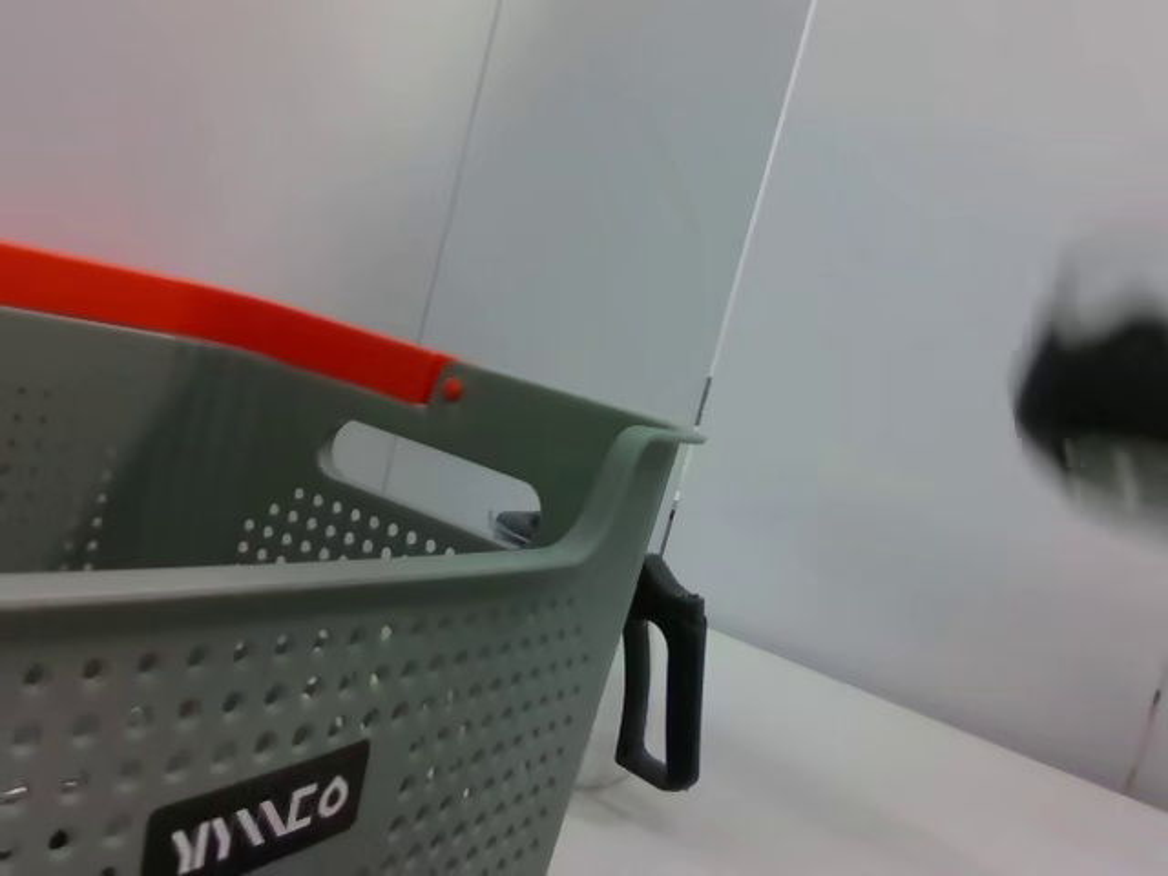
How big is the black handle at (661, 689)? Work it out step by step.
Real size ~ 10.3 cm
Opposite edges: (657, 787), (667, 566)
Size in the image = sqrt((667 - 657)**2 + (787 - 566)**2) = 221 px
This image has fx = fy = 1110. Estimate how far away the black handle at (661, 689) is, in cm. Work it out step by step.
Depth = focal length * real size / size in the image = 1110 * 10.3 / 221 = 51.7 cm
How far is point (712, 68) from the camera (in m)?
0.823
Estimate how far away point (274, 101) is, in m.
0.501
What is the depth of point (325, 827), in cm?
24.7
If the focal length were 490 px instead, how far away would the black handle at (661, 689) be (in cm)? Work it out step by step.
Depth = focal length * real size / size in the image = 490 * 10.3 / 221 = 22.8 cm
